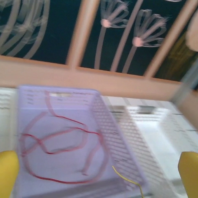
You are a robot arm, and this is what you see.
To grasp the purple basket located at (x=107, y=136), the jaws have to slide right.
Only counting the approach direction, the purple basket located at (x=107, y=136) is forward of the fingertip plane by 31.9 centimeters.
